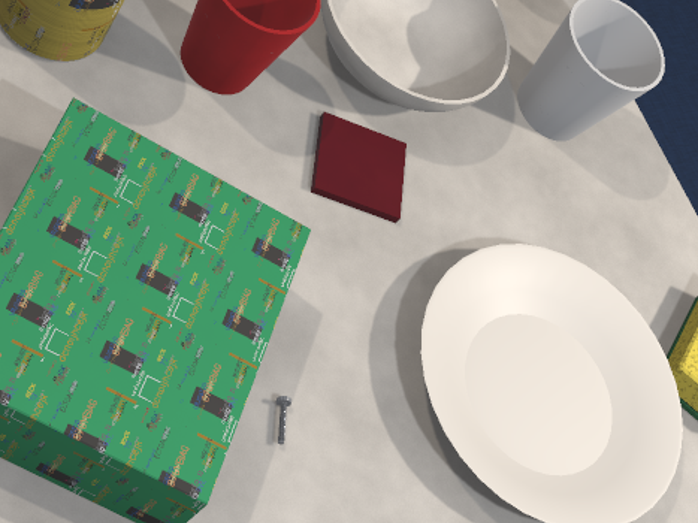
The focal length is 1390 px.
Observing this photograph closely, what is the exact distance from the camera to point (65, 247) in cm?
76.4

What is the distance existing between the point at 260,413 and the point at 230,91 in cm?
23.1

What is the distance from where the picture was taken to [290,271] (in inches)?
32.55

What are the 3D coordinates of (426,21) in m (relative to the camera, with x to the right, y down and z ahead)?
(0.059, -0.180, 1.061)

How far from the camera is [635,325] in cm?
99.3

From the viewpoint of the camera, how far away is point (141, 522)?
770 millimetres

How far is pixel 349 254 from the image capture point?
0.932 meters

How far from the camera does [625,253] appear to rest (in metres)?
1.055

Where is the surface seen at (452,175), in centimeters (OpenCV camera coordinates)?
(7.4, -6.2, 101.0)

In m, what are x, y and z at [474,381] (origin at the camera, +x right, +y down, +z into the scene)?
(0.084, 0.080, 0.925)

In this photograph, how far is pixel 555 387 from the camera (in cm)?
95.5

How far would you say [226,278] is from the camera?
31.63 inches

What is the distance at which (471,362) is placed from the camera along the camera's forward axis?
0.932 meters

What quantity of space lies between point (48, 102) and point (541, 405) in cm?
38.0
